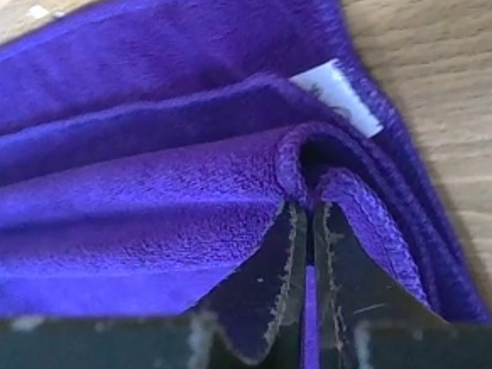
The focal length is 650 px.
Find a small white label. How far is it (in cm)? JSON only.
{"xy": [333, 97], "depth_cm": 18.8}
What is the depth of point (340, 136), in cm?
18.4
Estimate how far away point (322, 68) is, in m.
0.185
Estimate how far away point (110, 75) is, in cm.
24.0
